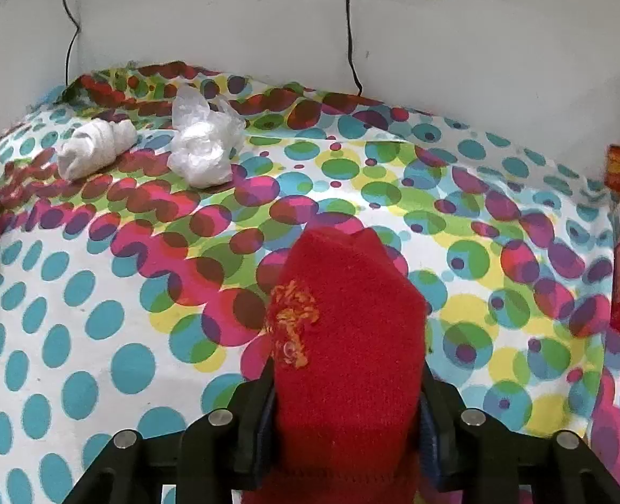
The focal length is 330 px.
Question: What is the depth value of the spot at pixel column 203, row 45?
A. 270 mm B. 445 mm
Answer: A

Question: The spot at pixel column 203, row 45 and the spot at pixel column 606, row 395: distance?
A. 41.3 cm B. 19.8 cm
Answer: A

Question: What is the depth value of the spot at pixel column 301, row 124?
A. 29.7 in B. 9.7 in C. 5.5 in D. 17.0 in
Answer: B

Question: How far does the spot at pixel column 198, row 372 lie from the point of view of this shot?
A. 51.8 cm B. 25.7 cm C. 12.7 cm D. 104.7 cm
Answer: C

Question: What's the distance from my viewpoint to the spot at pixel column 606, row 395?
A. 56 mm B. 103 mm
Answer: B

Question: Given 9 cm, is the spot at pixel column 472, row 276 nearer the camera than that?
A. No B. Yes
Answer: A

